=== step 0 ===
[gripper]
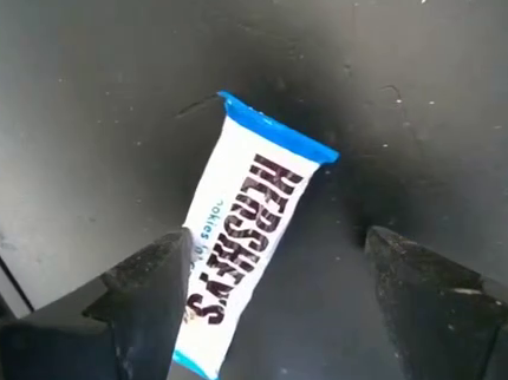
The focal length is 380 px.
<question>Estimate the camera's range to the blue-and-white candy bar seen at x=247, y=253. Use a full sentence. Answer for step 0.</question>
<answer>The distance from the camera to the blue-and-white candy bar seen at x=247, y=253 is 0.101m.</answer>
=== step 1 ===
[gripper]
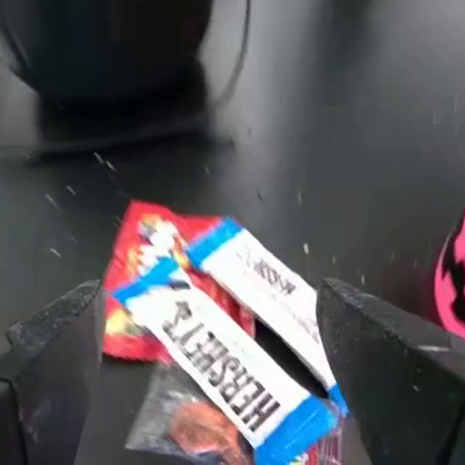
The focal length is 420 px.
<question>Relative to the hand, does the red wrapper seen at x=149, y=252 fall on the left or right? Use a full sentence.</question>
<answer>Aligning the TCP with the red wrapper seen at x=149, y=252 requires a shift to the left.</answer>
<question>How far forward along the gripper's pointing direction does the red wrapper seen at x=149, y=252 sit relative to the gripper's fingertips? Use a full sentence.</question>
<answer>Along the tool axis, the red wrapper seen at x=149, y=252 sits beyond the tool tip by 0.088m.</answer>
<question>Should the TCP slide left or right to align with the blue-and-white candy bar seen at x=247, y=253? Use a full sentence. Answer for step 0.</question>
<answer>With the gripper as reference, the blue-and-white candy bar seen at x=247, y=253 sits to the left.</answer>
